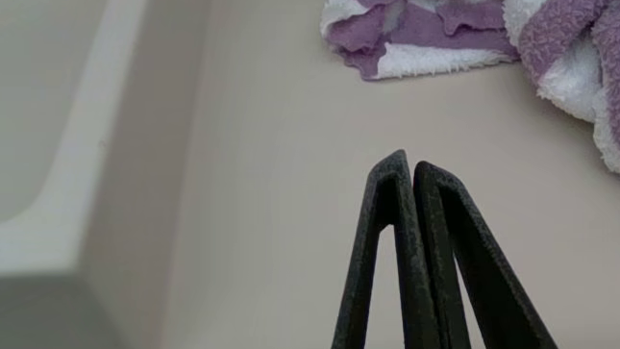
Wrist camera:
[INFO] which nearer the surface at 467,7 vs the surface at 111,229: the surface at 111,229
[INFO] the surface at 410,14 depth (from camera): 11.7in
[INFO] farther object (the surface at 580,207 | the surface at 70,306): the surface at 580,207
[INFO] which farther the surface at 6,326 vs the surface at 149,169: the surface at 149,169
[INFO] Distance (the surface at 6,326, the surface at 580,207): 7.7in
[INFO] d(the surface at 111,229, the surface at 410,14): 7.1in
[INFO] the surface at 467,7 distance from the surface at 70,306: 8.5in
